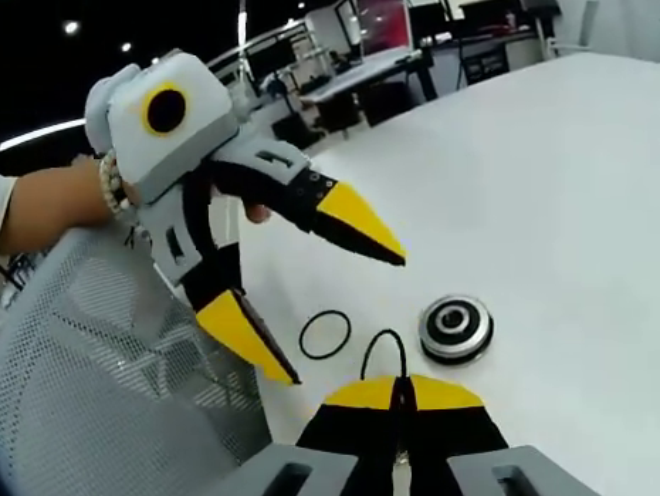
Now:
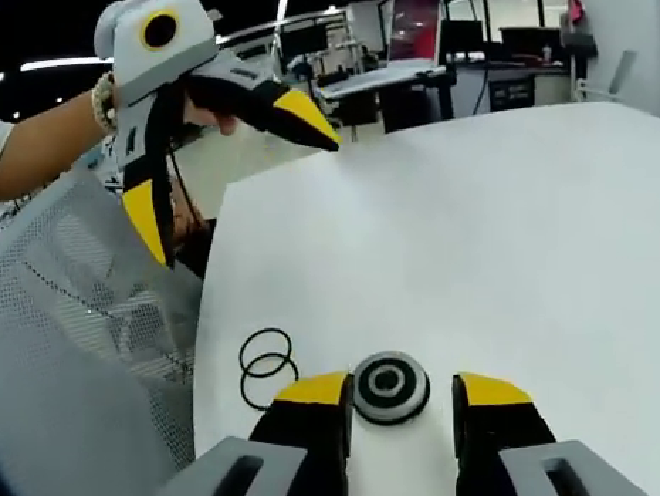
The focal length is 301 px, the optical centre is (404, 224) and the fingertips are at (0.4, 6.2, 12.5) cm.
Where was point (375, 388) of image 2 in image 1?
[443, 327]
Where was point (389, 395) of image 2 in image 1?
[456, 332]
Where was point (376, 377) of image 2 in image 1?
[443, 317]
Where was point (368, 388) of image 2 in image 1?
[436, 328]
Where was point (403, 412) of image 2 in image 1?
[471, 347]
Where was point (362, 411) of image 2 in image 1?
[432, 352]
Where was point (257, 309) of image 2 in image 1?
[307, 299]
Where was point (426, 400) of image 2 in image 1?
[491, 334]
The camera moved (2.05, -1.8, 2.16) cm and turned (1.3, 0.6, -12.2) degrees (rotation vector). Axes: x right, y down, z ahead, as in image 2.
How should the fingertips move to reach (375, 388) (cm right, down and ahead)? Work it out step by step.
Same point in image 1: (443, 327)
Lens distortion: too large to triangulate
Depth ≈ 13.8 cm
Right of the camera ≈ -1.5 cm
Down from the camera ≈ 8.4 cm
Offset = (right, down, depth) - fingertips = (-1.5, 8.4, 13.8) - (0.4, 6.2, 12.5) = (-1.9, 2.2, 1.3) cm
Is that point where the fingertips would close? no
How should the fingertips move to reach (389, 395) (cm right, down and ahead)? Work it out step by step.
Same point in image 1: (456, 332)
Lens distortion: too large to triangulate
Depth ≈ 13.4 cm
Right of the camera ≈ -0.8 cm
Down from the camera ≈ 8.6 cm
Offset = (right, down, depth) - fingertips = (-0.8, 8.6, 13.4) - (0.4, 6.2, 12.5) = (-1.2, 2.4, 0.9) cm
Is that point where the fingertips would close? no
